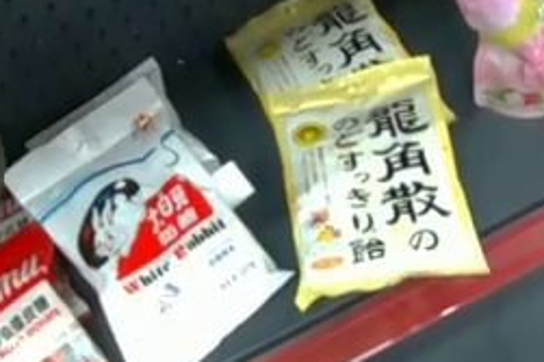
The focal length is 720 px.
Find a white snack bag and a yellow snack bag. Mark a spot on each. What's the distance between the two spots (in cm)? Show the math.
White snack bag: pixel (111, 185), depth: about 55.6 cm
Yellow snack bag: pixel (376, 198), depth: about 51.8 cm
Difference in the image plane: about 19.7 cm
Depth difference = 55.6 - 51.8 = 3.8 cm
Total distance = sqrt(difference in the image plane^2 + depth difference^2) = sqrt(19.7^2 + 3.8^2) = 20.1 cm
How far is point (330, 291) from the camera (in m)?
0.50
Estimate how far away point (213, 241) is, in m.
0.53
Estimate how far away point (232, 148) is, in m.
0.60
